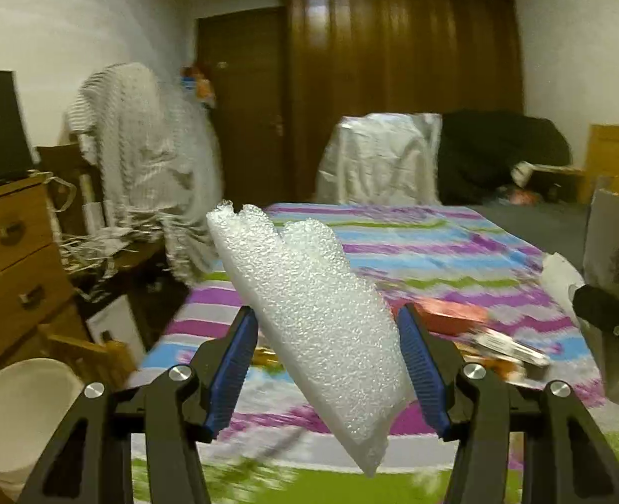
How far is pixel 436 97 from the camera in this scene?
1.96 m

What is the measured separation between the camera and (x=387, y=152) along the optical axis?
1.65m

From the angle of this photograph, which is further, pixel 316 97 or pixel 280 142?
pixel 280 142

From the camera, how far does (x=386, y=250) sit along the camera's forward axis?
2.826ft

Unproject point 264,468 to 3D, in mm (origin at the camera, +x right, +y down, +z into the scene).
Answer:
(-49, 219, 254)

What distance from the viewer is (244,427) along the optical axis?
1.017 feet

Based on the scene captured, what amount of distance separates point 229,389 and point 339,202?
1.70 m

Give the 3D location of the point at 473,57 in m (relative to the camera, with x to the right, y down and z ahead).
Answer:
(1.276, -1.536, 1.829)

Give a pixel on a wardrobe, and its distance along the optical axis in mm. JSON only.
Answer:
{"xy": [401, 73], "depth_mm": 1919}

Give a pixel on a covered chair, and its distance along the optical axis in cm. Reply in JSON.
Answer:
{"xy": [381, 158], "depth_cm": 165.0}

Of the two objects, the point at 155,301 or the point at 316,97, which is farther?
the point at 316,97

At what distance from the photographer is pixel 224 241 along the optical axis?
0.12 meters

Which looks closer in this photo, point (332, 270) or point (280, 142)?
point (332, 270)

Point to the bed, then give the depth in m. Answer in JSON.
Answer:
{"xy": [451, 254], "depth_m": 0.814}

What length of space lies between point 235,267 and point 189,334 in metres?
0.43

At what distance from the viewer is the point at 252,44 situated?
2.31 meters

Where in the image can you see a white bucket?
[21, 414]

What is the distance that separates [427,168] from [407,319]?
69.97 inches

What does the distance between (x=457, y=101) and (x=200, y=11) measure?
251.3 cm

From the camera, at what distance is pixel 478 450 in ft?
0.15

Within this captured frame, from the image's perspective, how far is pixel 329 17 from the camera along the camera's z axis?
1.80 metres
